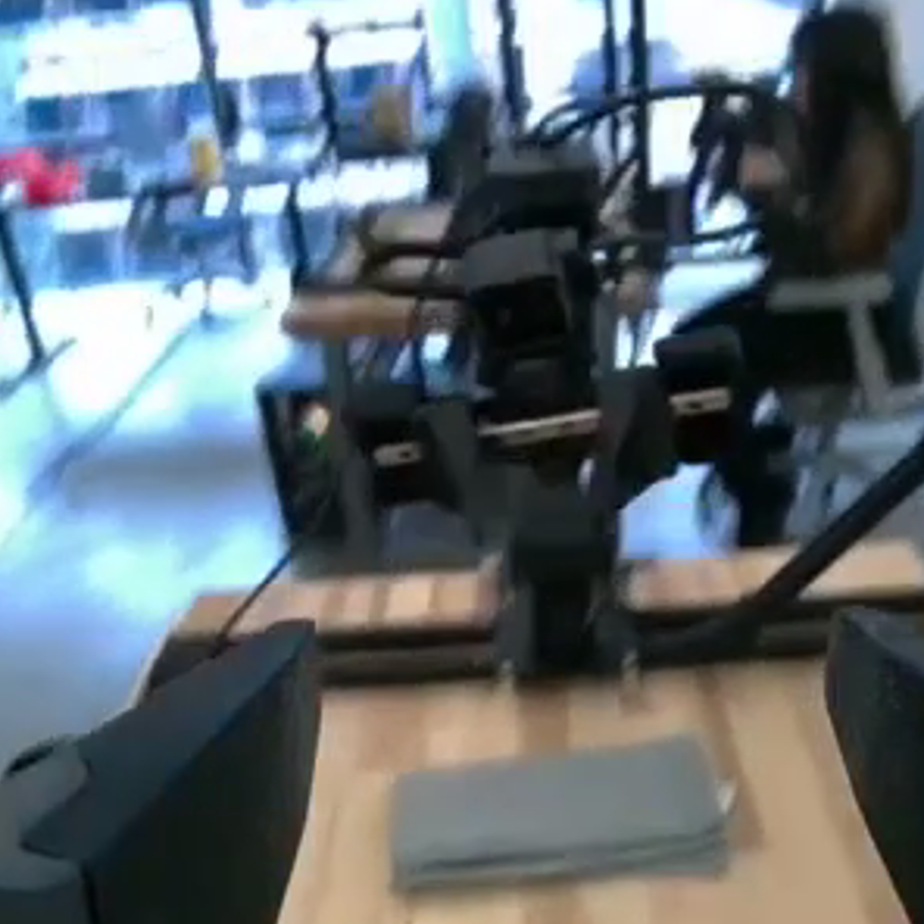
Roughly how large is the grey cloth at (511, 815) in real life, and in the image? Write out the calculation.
True span ≈ 23.7 cm
Opposite edges: (393, 823), (723, 803)
Span in pixels = √((723 - 393)² + (823 - 803)²) = 331 px
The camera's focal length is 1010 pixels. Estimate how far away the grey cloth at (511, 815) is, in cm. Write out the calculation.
Distance from the camera = focal length × true span / span in pixels = 1010 × 23.7 / 331 = 72.3 cm
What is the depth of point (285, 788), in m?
0.09
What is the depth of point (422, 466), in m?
0.49
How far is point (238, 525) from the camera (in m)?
3.11
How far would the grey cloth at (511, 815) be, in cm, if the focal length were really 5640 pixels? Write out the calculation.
Distance from the camera = focal length × true span / span in pixels = 5640 × 23.7 / 331 = 403.8 cm
